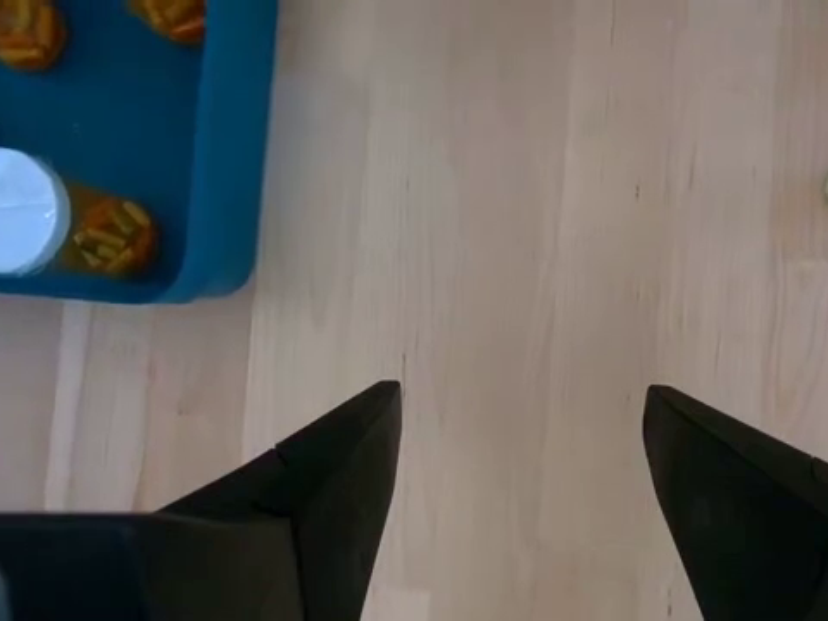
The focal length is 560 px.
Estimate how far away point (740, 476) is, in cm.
7.2
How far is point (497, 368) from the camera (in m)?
0.257
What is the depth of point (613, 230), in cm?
25.8
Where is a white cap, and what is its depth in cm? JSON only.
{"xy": [4, 204], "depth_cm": 19.8}
